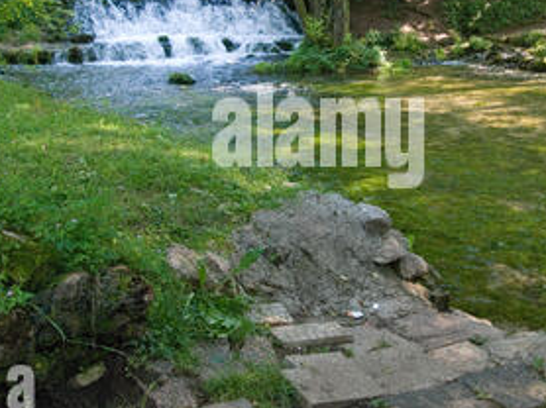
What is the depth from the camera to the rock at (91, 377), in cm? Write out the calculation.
Opposite edges: (72, 385), (106, 367)
Real span across the view ~ 18.3 cm
Span in the image = sqrt((106 - 72)**2 + (385 - 367)**2) = 38 px
Focal length ~ 670 px
Depth = focal length * real span / span in the image = 670 * 18.3 / 38 = 322.7 cm
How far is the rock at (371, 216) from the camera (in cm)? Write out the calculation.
Opposite edges: (357, 218), (391, 218)
Real span across the view ~ 28.8 cm
Span in the image = 391 - 357 = 34 px
Depth = focal length * real span / span in the image = 670 * 28.8 / 34 = 567.5 cm
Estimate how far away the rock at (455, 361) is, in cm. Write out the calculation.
Opposite edges: (437, 364), (484, 351)
Real span across the view ~ 28.8 cm
Span in the image = sqrt((484 - 437)**2 + (364 - 351)**2) = 49 px
Depth = focal length * real span / span in the image = 670 * 28.8 / 49 = 393.8 cm
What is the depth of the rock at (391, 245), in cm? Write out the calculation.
Opposite edges: (374, 261), (405, 237)
Real span across the view ~ 32.7 cm
Span in the image = sqrt((405 - 374)**2 + (261 - 237)**2) = 39 px
Depth = focal length * real span / span in the image = 670 * 32.7 / 39 = 561.8 cm
